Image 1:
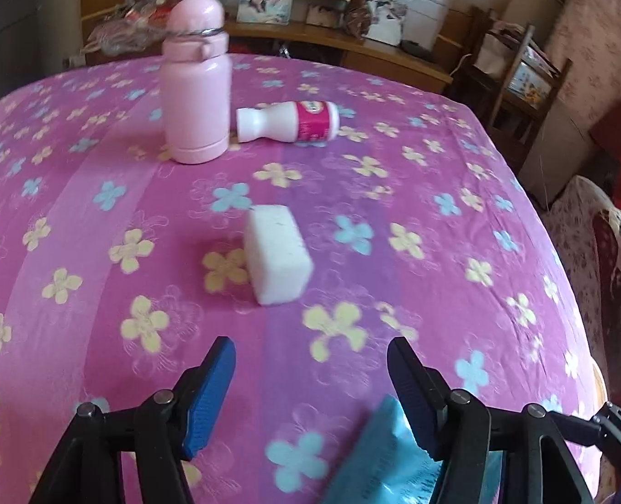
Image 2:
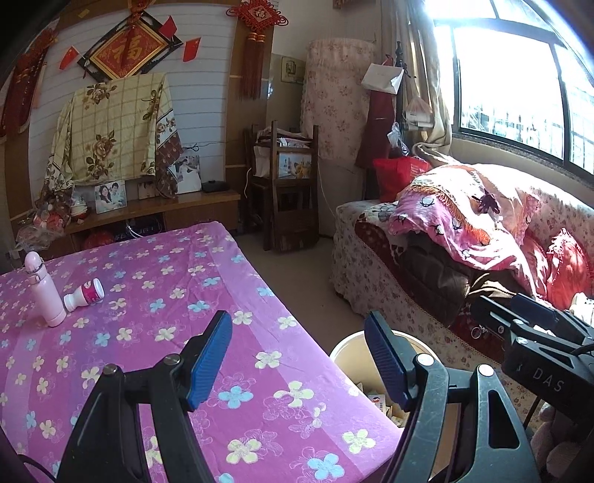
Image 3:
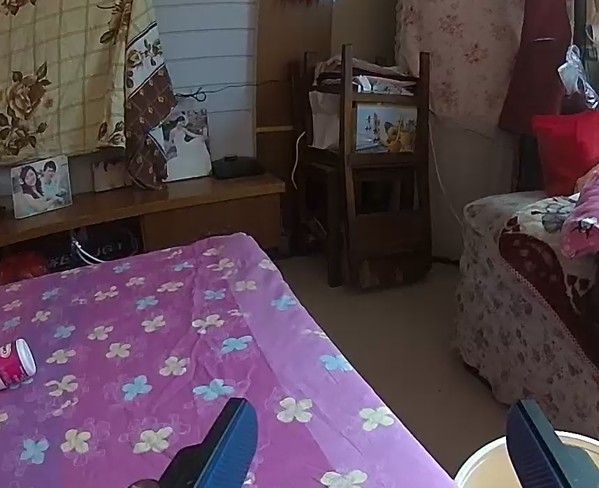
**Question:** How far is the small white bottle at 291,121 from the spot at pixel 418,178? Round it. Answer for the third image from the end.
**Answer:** Roughly 17 cm.

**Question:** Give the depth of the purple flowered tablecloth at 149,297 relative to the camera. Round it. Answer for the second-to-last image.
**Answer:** Estimated at 42 cm.

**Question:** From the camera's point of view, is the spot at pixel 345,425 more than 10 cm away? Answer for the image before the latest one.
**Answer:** yes

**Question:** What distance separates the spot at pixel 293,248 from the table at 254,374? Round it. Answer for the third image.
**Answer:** Estimated: 151 cm.

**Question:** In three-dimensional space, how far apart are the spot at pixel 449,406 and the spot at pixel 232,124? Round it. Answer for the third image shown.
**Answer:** Roughly 140 cm.

